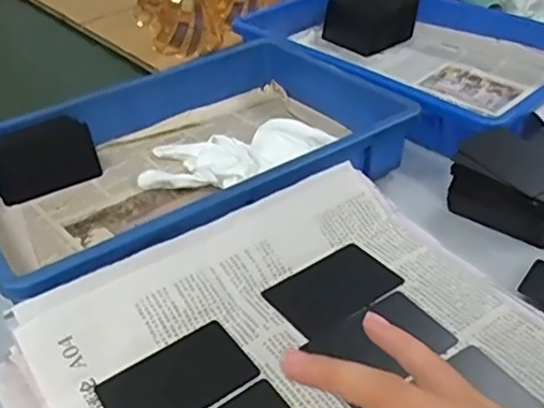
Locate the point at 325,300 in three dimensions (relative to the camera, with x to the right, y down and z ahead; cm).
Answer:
(3.6, 6.4, 41.2)

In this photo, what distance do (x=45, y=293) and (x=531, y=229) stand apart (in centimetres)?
37.0

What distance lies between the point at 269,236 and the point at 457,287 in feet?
0.438

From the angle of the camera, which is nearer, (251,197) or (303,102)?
(251,197)

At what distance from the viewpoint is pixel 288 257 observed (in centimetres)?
43.8

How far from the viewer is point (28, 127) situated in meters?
0.569

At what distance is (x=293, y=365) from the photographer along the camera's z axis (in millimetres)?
264

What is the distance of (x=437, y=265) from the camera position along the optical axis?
43.2cm

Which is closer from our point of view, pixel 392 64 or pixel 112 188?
pixel 112 188

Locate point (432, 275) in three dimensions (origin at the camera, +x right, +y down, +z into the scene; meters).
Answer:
(0.111, 0.049, 0.425)

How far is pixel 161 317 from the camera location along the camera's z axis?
39.3 cm

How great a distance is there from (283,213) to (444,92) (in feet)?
1.104

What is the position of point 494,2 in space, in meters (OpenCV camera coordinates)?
(0.311, -0.282, 0.867)

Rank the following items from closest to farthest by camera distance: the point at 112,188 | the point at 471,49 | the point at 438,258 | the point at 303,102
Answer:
1. the point at 438,258
2. the point at 112,188
3. the point at 303,102
4. the point at 471,49

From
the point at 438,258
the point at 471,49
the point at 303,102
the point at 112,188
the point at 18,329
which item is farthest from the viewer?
the point at 471,49

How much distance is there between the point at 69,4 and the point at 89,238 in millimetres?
935

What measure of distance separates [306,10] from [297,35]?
0.115ft

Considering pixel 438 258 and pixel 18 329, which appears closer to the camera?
pixel 18 329

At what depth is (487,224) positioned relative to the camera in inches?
20.74

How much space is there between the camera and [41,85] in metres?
0.979

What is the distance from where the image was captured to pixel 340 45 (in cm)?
82.0

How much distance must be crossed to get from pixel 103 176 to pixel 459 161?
32.8 centimetres

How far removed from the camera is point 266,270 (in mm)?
429
